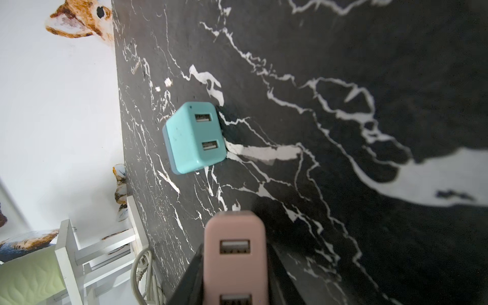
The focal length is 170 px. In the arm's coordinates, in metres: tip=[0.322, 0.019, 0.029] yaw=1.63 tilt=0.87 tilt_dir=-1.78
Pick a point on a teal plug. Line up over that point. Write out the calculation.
Teal plug: pixel (192, 132)
Where the gripper would land: (265, 232)
Gap right in the picture ≈ -0.042 m
Gap up in the picture ≈ 0.058 m
Picture right, in the arm's axes = (cos(yaw), sin(yaw)) = (cos(1.63), sin(1.63)) = (-0.059, 0.998)
Picture up, in the arm's axes = (-sin(yaw), cos(yaw)) = (-0.998, -0.059)
Move = gap right * picture right + gap up * picture up = -0.042 * (-0.059, 0.998) + 0.058 * (-0.998, -0.059) = (-0.055, -0.045) m
Target = tip + move = (0.322, 0.019) + (-0.055, -0.045) = (0.267, -0.026) m
Distance to move = sqrt((-0.055)^2 + (-0.045)^2) = 0.071 m
Lined up to begin with (within 0.02 m)? 0.071 >= 0.02, so no
